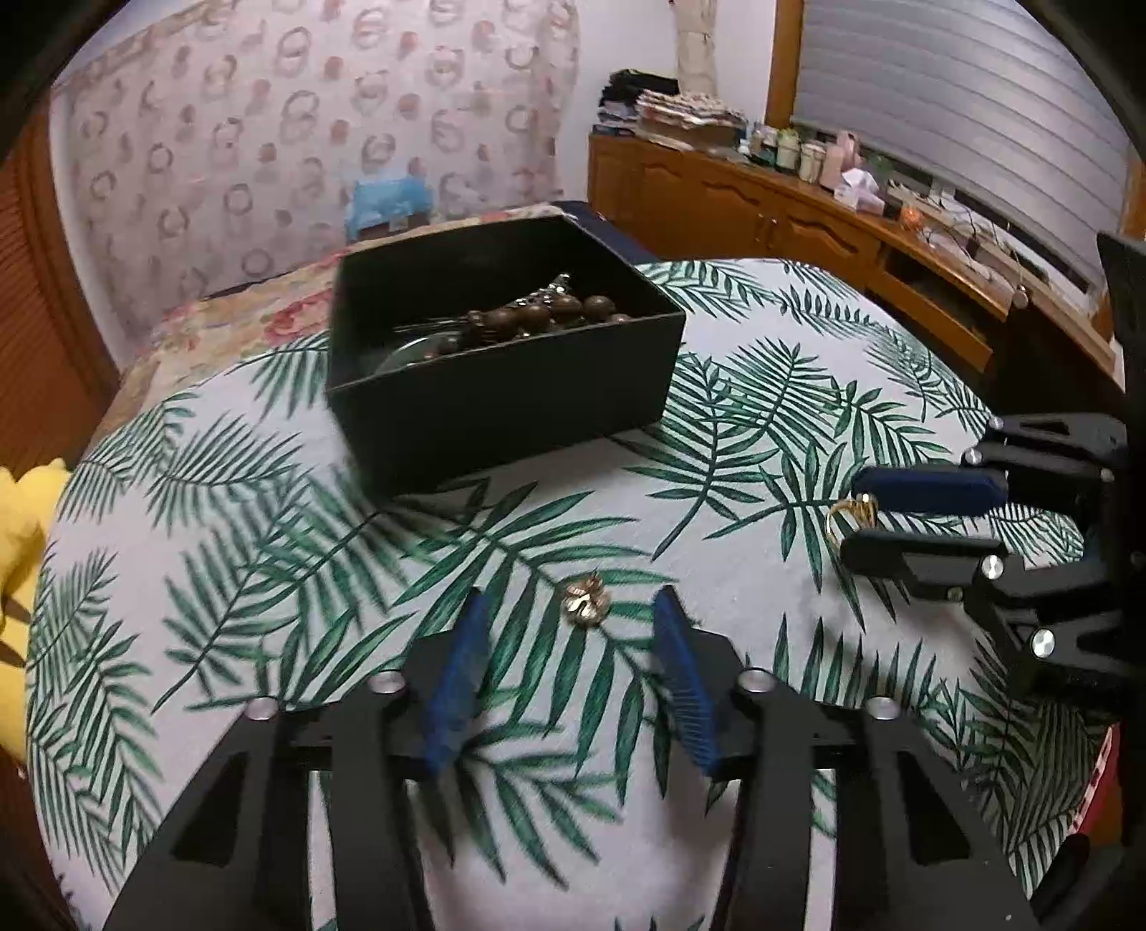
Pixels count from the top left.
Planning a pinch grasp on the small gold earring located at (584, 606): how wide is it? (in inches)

0.6 inches

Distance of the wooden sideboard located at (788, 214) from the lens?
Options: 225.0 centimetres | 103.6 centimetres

103.6 centimetres

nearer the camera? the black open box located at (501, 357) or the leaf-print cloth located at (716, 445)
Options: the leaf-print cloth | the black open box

the black open box

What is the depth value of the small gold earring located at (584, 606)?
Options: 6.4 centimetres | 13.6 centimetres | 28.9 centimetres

13.6 centimetres

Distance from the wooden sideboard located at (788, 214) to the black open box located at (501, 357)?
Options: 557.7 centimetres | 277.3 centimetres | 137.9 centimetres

137.9 centimetres

